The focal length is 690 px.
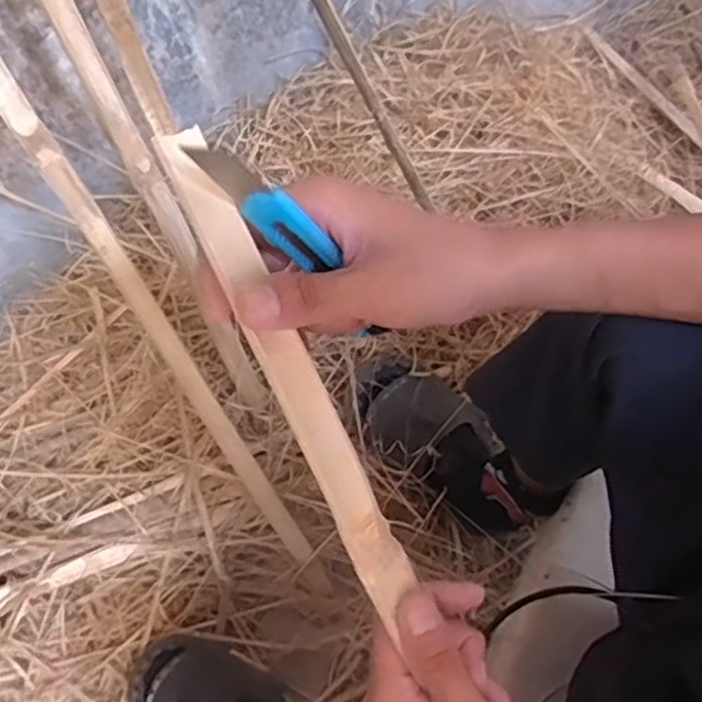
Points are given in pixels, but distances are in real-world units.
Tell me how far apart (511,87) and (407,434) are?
47.0 cm

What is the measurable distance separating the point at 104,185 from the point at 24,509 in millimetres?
440

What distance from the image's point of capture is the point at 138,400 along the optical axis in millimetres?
931

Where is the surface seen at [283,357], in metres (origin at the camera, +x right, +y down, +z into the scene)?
(-0.029, 0.003, 0.296)

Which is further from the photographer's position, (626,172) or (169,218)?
(626,172)

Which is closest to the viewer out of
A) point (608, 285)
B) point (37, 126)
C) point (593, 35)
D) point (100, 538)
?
point (608, 285)

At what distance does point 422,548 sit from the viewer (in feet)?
2.84

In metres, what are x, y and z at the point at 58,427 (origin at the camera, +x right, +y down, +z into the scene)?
(-0.397, 0.104, 0.939)

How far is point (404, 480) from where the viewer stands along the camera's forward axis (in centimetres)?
85.5

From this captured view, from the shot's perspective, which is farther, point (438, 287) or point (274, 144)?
point (274, 144)

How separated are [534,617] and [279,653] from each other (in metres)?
0.35

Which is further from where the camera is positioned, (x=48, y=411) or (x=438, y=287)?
(x=48, y=411)

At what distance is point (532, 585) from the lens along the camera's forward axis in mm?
680

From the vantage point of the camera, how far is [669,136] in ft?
3.67

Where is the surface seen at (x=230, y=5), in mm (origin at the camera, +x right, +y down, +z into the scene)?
(-142, -406, 814)

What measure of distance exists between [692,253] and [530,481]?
0.40 metres

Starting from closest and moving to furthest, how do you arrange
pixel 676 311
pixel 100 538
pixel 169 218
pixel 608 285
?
pixel 608 285 → pixel 676 311 → pixel 169 218 → pixel 100 538

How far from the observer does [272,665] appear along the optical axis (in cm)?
83.8

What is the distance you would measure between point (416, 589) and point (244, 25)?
29.55 inches

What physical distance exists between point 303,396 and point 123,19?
1.564 ft

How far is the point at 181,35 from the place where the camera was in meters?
0.81

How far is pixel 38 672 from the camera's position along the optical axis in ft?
2.83

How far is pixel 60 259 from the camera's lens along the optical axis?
0.92 meters
